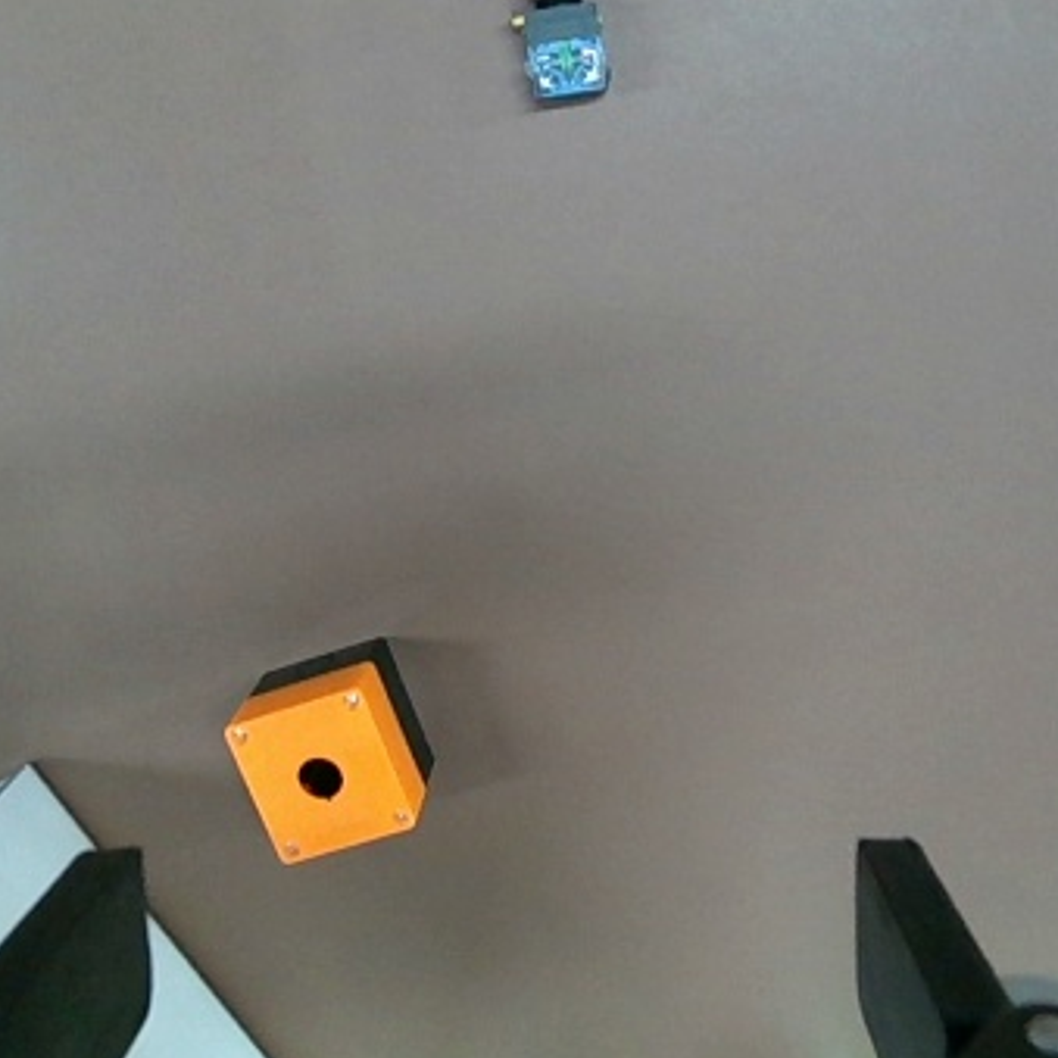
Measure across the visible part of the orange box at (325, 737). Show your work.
Actual size ≈ 9.4 cm
Edge pixels: (296, 666), (367, 839)
Size in the image = √((367 − 296)² + (839 − 666)²) = 187 px
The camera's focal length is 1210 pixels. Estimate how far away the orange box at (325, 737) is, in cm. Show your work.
Depth = focal length × actual size / size in the image = 1210 × 9.4 / 187 = 60.8 cm
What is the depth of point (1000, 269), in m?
0.569
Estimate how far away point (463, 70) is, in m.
0.559
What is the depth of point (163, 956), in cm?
65.2
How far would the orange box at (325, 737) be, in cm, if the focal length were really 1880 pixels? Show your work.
Depth = focal length × actual size / size in the image = 1880 × 9.4 / 187 = 94.5 cm
